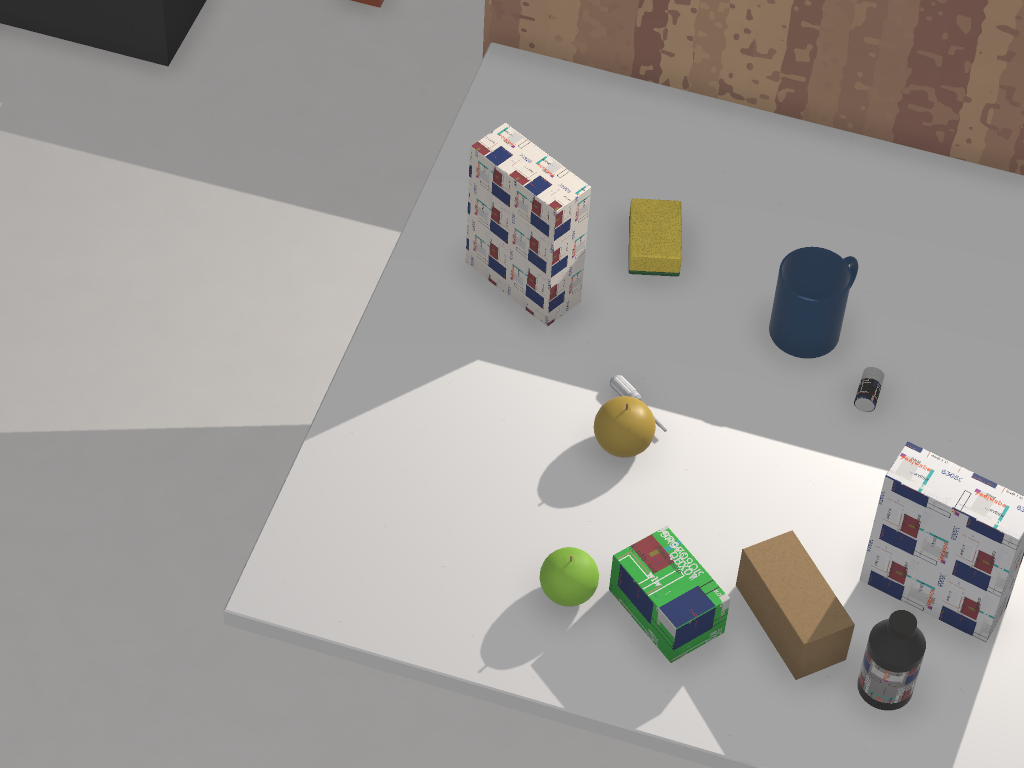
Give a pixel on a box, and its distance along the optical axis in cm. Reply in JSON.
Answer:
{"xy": [669, 594], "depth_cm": 288.0}

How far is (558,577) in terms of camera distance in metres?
2.906

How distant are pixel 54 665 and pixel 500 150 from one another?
121.8cm

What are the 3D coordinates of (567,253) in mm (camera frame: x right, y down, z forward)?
(66, -154, 3125)

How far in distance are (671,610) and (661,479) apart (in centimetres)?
23.9

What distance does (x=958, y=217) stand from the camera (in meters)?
3.343

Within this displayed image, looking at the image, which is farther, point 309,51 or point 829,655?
point 309,51

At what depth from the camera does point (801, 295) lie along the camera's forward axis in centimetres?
322.4

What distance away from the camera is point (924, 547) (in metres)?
2.880

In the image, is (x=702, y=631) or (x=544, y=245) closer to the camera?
(x=702, y=631)

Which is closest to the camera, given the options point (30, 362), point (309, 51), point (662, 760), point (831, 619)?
point (831, 619)

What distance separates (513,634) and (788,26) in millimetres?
902

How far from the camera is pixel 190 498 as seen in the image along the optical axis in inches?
159.93

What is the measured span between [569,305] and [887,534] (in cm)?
53.1

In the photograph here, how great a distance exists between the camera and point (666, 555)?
2.912 metres

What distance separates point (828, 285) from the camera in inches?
125.83

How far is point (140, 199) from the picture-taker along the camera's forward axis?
4.449 m

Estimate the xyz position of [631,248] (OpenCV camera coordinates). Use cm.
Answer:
(14.7, -16.6, 324.1)
